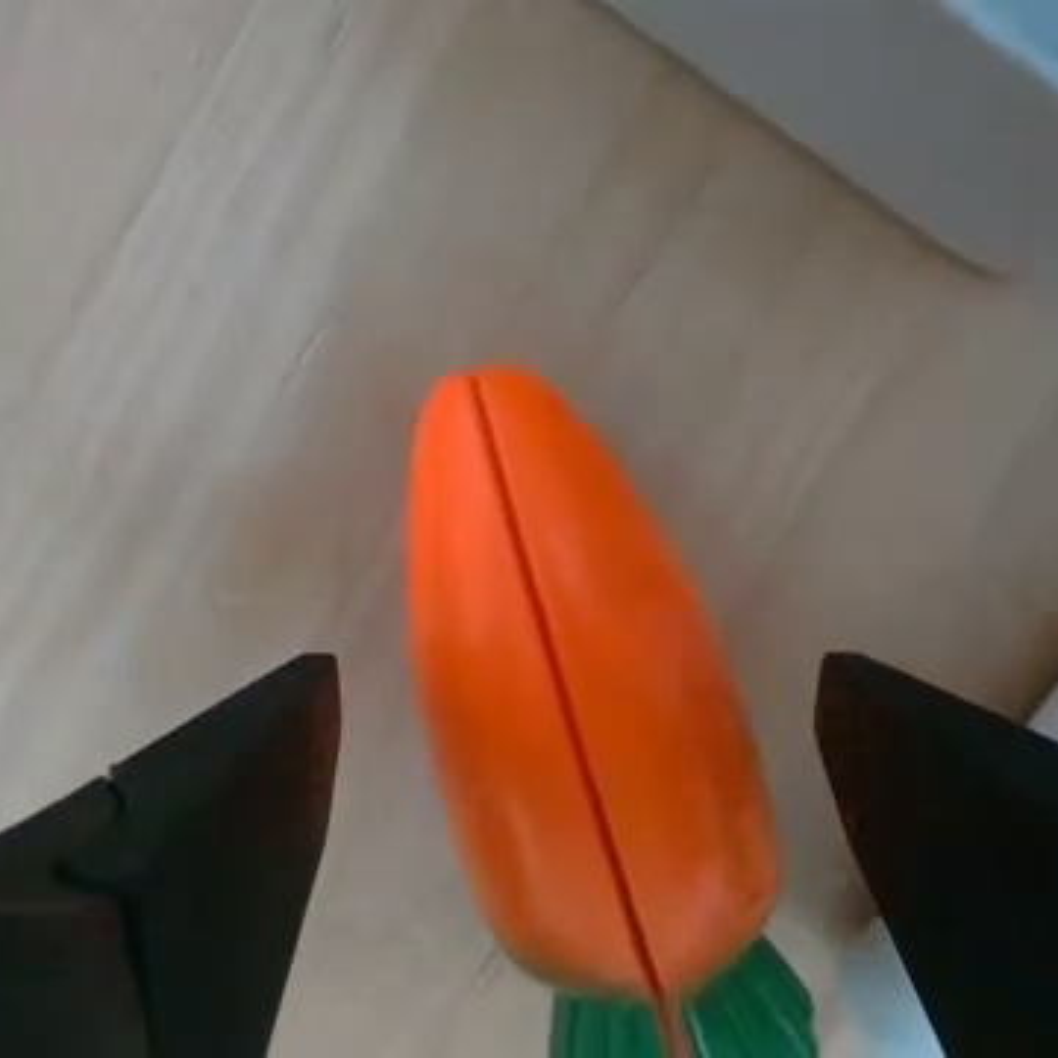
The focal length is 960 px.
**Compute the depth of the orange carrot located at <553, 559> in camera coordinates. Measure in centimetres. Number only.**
10.2

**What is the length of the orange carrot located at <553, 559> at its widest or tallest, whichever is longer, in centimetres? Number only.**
7.2

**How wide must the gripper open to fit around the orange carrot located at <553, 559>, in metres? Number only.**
0.035

